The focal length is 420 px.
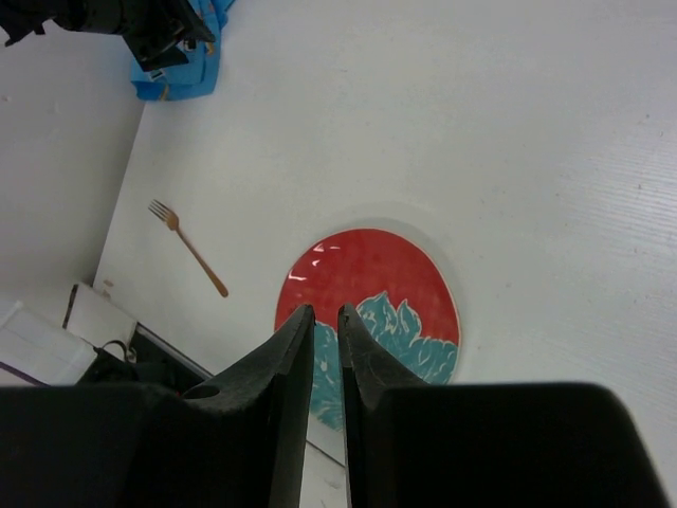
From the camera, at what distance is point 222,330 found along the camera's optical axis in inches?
22.06

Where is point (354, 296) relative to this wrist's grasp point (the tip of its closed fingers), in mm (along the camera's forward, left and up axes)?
(299, -20, -23)

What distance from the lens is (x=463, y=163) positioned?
0.41m

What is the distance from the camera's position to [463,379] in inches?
15.36

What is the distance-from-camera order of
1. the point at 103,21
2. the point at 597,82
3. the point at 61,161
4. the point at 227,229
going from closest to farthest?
the point at 597,82, the point at 103,21, the point at 227,229, the point at 61,161

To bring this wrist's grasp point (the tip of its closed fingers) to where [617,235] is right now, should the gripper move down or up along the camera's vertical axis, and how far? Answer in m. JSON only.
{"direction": "up", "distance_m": 0.037}

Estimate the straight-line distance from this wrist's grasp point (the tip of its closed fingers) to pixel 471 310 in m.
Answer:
0.28

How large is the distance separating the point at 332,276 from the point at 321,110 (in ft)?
0.68

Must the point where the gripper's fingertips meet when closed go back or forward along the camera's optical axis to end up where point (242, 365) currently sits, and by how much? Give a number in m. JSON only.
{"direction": "back", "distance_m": 0.059}

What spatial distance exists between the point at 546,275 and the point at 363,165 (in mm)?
222

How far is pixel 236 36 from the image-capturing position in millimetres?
607

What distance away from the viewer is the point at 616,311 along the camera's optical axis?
0.33m

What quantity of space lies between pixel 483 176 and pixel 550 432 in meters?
0.40

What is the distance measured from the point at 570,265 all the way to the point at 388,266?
0.537 feet

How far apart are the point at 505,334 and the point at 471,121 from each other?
208 mm

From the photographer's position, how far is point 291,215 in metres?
0.52

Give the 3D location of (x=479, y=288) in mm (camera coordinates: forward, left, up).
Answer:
(390, -130, -29)

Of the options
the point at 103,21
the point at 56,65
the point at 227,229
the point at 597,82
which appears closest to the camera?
the point at 597,82

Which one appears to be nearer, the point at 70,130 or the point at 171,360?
the point at 171,360

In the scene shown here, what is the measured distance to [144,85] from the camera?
0.66m

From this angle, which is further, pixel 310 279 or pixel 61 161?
pixel 61 161

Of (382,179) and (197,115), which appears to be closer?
(382,179)

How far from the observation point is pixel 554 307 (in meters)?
0.36

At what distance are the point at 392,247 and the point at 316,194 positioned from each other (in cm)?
13.1

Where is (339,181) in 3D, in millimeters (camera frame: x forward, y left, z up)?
(486, 2, 88)

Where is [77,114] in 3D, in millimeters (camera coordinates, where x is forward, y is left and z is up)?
(658, 418, 226)

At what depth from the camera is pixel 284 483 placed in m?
0.08
